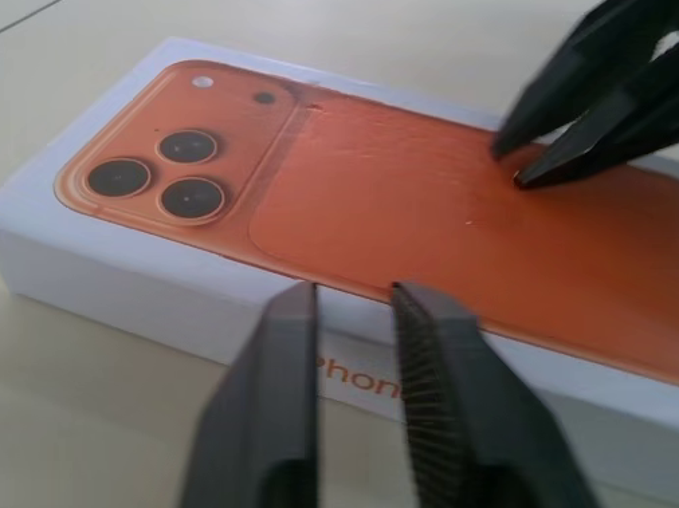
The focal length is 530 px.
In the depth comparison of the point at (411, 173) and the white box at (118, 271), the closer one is the white box at (118, 271).
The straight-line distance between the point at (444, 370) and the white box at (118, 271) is 7.6cm.
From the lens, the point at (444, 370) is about 7.0cm away.
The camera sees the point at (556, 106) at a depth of 13.4cm.
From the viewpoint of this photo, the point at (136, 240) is 11.4cm away.
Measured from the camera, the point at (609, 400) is 10.1cm away.
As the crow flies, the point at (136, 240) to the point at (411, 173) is 7.3cm.
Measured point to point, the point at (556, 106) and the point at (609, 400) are 7.2cm apart.
